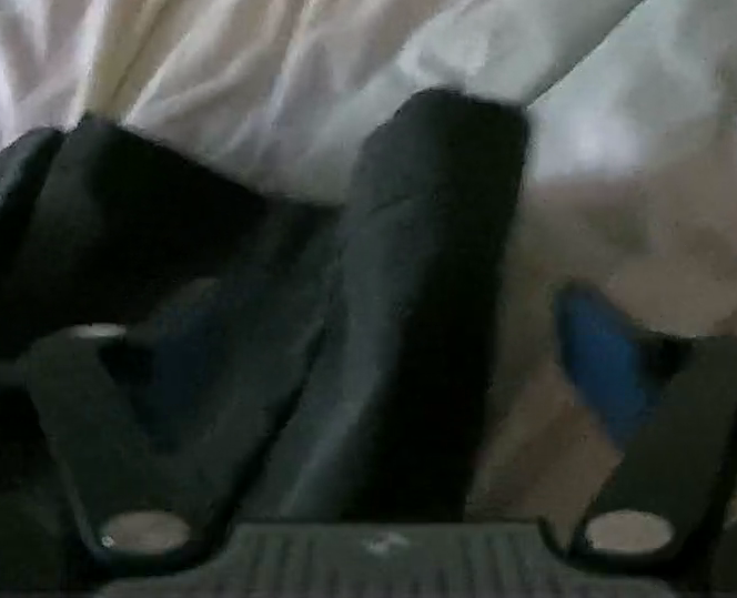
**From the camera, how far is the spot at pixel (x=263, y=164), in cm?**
28.8 cm.

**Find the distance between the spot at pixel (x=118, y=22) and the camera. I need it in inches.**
14.1 in.

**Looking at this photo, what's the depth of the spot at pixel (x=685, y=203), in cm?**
19.1 cm.

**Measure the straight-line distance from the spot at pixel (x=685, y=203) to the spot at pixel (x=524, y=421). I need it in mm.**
65 mm.

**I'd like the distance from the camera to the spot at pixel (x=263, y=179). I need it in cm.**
28.5 cm.

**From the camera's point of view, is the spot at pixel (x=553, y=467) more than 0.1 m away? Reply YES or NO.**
YES.

